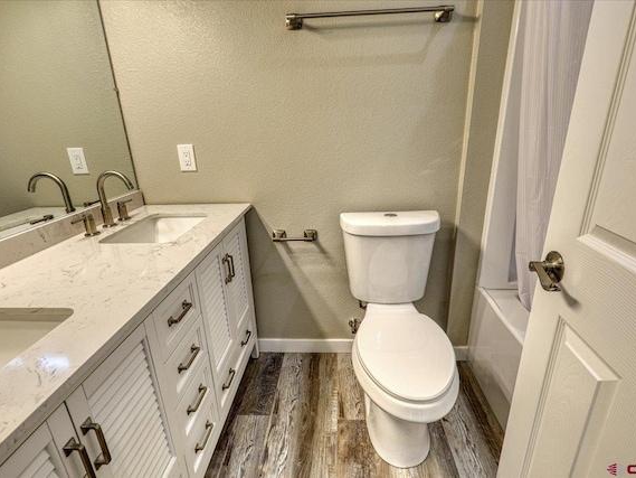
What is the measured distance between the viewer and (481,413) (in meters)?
1.48

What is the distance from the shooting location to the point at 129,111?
1.53 m

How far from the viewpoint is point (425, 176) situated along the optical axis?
1.53 m

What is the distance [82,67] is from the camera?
1.39 meters

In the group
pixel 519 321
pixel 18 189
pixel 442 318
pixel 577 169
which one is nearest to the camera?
pixel 577 169

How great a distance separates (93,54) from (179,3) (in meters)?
0.43

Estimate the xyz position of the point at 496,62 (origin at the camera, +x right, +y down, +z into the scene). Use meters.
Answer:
(0.72, -0.71, 1.32)

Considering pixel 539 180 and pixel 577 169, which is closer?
pixel 577 169

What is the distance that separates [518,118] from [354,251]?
861mm

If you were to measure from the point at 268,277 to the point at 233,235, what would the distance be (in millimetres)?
386

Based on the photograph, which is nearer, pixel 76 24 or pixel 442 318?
pixel 76 24

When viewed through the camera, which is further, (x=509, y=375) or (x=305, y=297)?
(x=305, y=297)

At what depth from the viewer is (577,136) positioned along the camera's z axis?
2.19 ft

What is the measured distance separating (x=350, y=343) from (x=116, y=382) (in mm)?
1339

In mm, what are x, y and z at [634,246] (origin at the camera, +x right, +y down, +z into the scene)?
(519, 13, 540)

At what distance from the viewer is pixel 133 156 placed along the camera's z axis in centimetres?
159

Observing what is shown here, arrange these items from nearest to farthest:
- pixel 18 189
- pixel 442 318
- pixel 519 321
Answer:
pixel 18 189
pixel 519 321
pixel 442 318

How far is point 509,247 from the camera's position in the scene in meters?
1.54

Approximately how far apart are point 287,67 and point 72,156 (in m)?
0.96

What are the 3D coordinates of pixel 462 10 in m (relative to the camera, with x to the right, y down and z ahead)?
(0.57, -0.90, 1.30)

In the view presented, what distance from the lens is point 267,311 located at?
1835 millimetres

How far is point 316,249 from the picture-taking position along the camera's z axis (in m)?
1.69

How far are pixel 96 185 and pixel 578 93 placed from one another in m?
1.62
